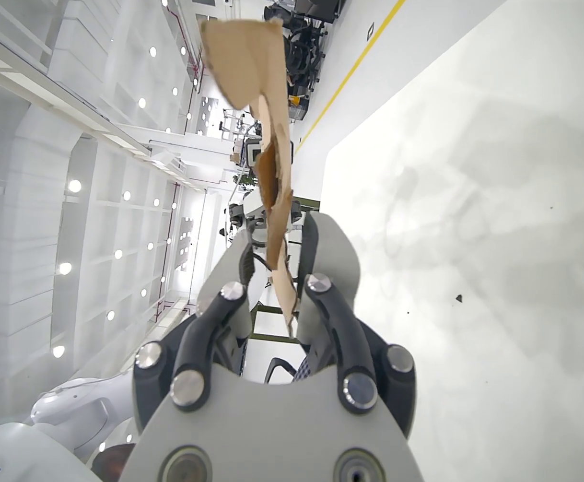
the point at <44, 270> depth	324 cm
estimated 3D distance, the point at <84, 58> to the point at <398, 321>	522 cm
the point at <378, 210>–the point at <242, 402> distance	40 cm
